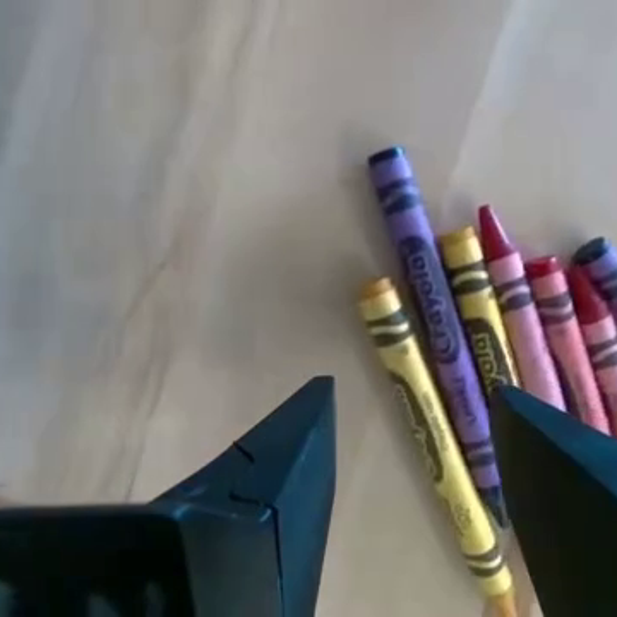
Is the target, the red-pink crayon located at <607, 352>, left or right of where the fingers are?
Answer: Right
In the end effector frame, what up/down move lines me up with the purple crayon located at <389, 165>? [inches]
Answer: Up by 1.7 in
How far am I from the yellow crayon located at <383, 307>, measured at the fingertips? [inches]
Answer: 1.0 in
